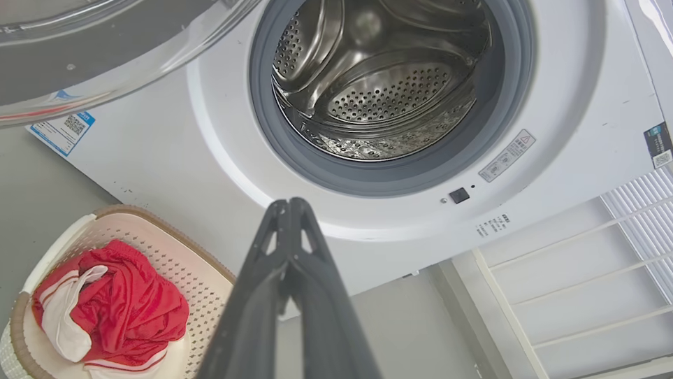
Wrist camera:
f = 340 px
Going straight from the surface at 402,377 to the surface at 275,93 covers 3 ft.
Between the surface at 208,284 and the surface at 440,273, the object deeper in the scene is the surface at 440,273.
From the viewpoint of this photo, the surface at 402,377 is 4 ft away.
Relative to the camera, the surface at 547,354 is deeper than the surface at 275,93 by 4 ft.
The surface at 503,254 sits 6 ft from the camera.
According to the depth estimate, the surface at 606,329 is 5 ft from the camera.
